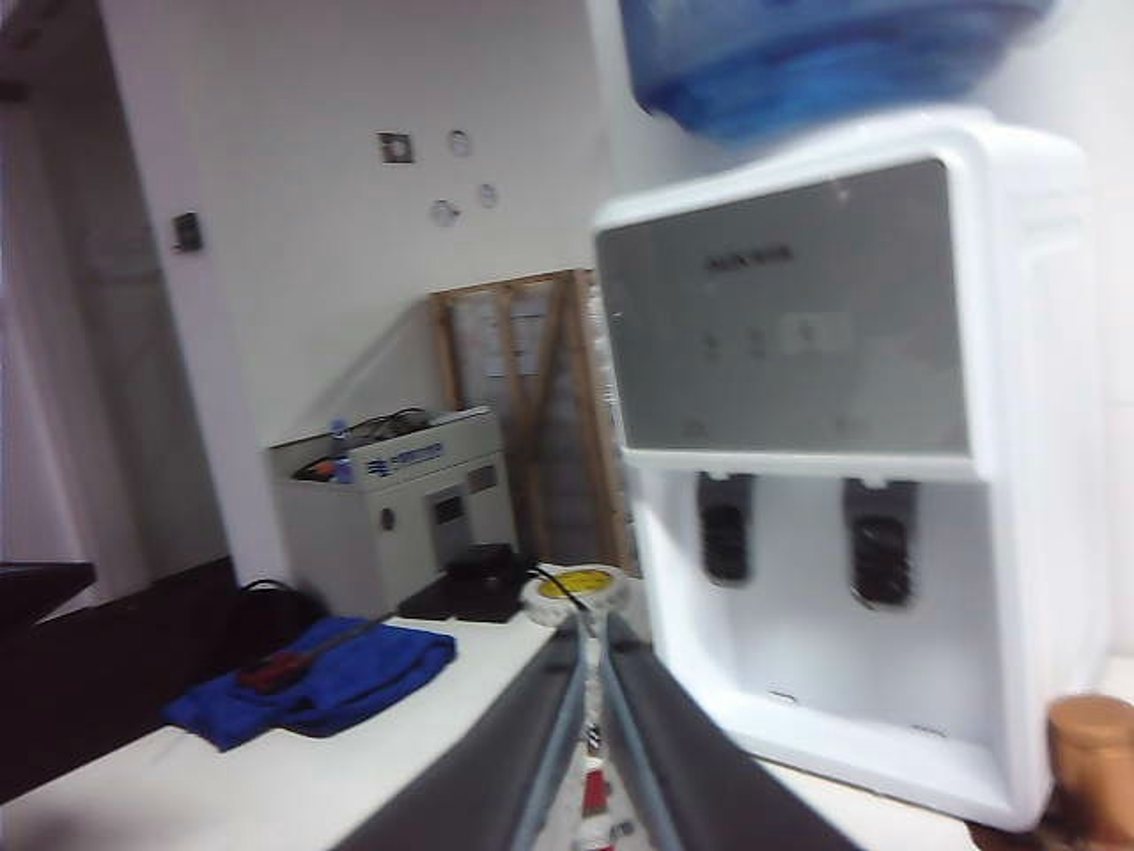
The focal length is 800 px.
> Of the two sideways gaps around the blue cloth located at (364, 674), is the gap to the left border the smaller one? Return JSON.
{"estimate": "yes"}
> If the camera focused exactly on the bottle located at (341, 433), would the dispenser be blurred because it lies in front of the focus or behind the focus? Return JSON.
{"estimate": "in front of the focus"}
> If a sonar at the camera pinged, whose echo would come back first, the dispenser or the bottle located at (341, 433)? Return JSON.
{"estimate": "the dispenser"}
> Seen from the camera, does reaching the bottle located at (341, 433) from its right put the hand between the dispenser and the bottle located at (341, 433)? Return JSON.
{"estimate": "yes"}
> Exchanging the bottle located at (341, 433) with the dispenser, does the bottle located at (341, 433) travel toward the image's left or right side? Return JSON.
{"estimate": "right"}
